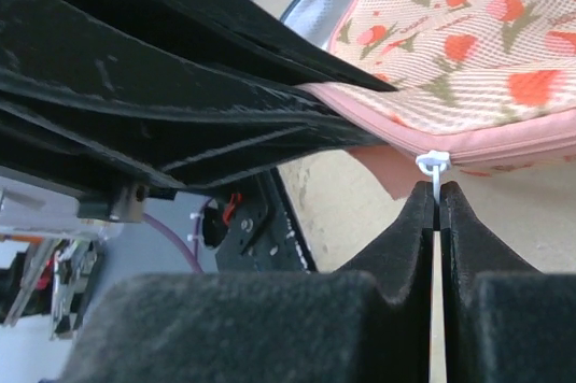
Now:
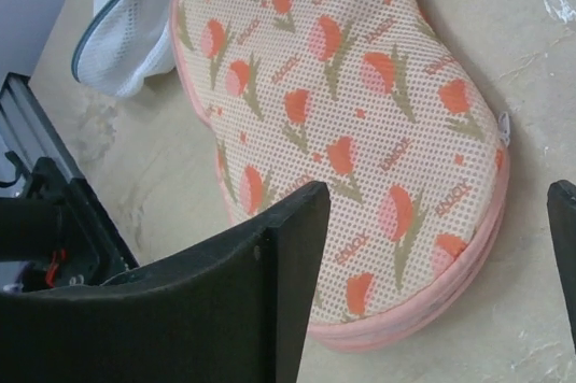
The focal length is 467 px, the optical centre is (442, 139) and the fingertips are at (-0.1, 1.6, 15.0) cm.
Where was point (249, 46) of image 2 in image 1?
[414, 31]
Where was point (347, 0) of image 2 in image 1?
out of view
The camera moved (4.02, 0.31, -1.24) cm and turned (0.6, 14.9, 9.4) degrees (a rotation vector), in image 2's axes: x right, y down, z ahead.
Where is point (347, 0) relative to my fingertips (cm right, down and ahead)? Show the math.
Match in image 1: out of view, so can't triangulate
Depth ≈ 28.7 cm
Right of the camera = (x - centre x) × depth / focal length = (347 - 442) × 28.7 / 467 = -5.8 cm
Down from the camera = (y - centre y) × depth / focal length = (0 - 139) × 28.7 / 467 = -8.5 cm
From the fingertips = (right, down, depth) - fingertips = (-5.8, -8.5, 28.7) - (-0.1, 1.6, 15.0) = (-5.7, -10.1, 13.7) cm
Between the fingers? no
